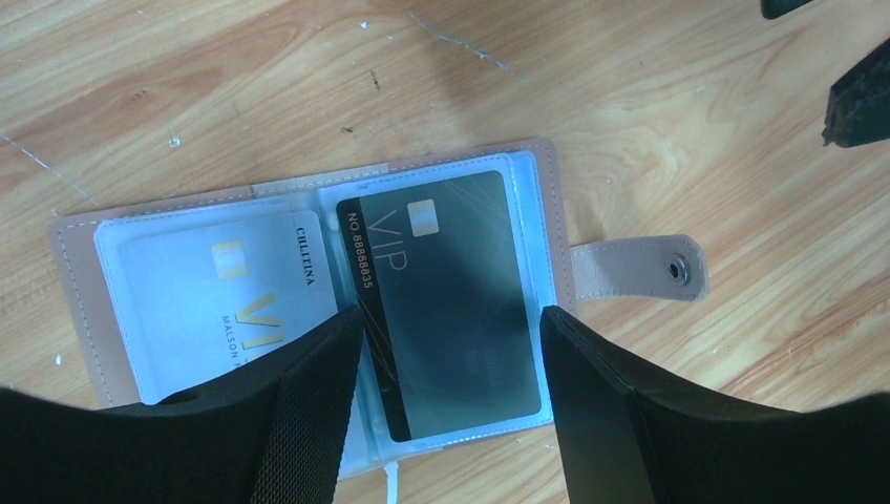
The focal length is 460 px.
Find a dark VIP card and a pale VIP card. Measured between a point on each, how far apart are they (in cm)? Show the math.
Dark VIP card: pixel (427, 233), depth ~ 14.6 cm
Pale VIP card: pixel (227, 284), depth ~ 13.7 cm
Offset in the image plane ~ 6.2 cm
Depth offset = 14.6 - 13.7 = 0.9 cm
Distance = sqrt(offset in the image plane**2 + depth offset**2) = sqrt(6.2**2 + 0.9**2) = 6.3 cm
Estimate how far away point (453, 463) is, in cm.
17.1
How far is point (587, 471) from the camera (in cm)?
9.8
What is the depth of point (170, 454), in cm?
5.0
